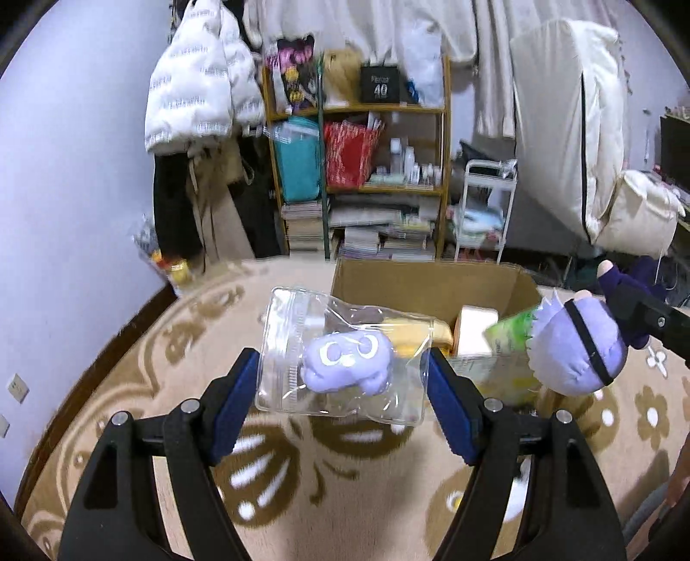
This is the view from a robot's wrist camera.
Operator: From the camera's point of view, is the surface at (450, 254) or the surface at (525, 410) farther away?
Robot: The surface at (450, 254).
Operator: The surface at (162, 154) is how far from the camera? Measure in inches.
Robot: About 29.2 inches.
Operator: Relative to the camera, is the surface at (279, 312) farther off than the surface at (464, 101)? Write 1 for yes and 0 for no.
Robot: 0
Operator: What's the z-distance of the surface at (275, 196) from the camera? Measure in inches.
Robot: About 42.7 inches.
